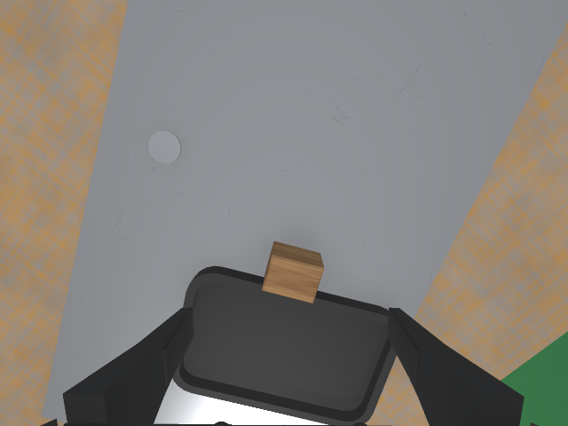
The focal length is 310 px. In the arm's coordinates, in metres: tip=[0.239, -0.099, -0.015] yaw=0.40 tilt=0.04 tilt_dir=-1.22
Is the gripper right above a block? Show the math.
Block: pixel (293, 272)
Where the gripper would land: (289, 265)
Offset right in the image ≈ 0.002 m
Offset up in the image ≈ -0.005 m
Image right, in the arm's axes = (cos(yaw), sin(yaw)) = (cos(0.40), sin(0.40)) = (0.921, 0.389)
Image up, in the arm's axes = (-sin(yaw), cos(yaw)) = (-0.389, 0.921)
Move = offset right × image right + offset up × image up = 0.002 × (0.921, 0.389) + (-0.005) × (-0.389, 0.921) = (0.004, -0.004) m
Target = tip + move = (0.239, -0.099) + (0.004, -0.004) = (0.243, -0.103) m
Length of the move = √(0.004² + (-0.004)²) = 0.006 m
Lined up (within 0.02 m)? 0.006 < 0.02, so yes
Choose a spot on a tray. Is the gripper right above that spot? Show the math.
Tray: pixel (285, 350)
Where the gripper would land: (289, 265)
Offset right in the image ≈ -0.005 m
Offset up in the image ≈ -0.091 m
Image right, in the arm's axes = (cos(yaw), sin(yaw)) = (cos(0.40), sin(0.40)) = (0.921, 0.389)
Image up, in the arm's axes = (-sin(yaw), cos(yaw)) = (-0.389, 0.921)
Move = offset right × image right + offset up × image up = -0.005 × (0.921, 0.389) + (-0.091) × (-0.389, 0.921) = (0.031, -0.086) m
Target = tip + move = (0.239, -0.099) + (0.031, -0.086) = (0.270, -0.185) m
Length of the move = √(0.031² + (-0.086)²) = 0.091 m
Lined up (within 0.02 m)? 0.091 ≥ 0.02, so no
